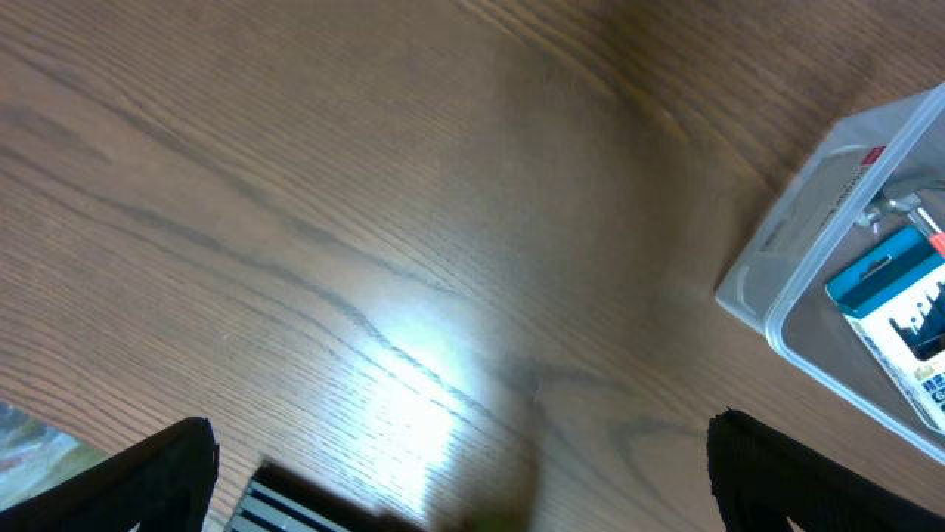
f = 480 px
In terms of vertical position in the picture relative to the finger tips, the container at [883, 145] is further up.
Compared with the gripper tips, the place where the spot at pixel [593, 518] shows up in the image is lower.
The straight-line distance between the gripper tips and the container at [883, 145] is 30 centimetres.
